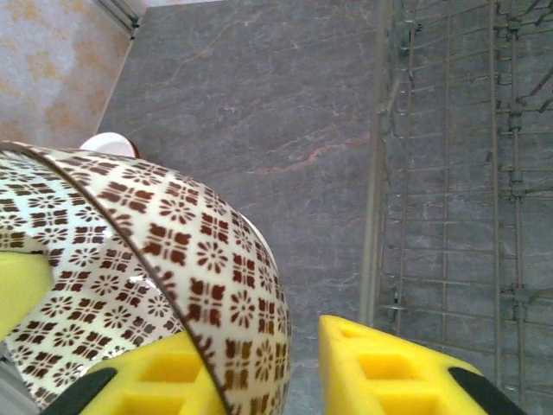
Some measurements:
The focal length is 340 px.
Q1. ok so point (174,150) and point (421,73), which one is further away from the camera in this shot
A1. Point (174,150).

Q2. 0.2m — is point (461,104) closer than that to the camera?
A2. Nope.

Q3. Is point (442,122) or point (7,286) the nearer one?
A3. Point (7,286).

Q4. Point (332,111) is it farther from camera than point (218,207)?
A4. Yep.

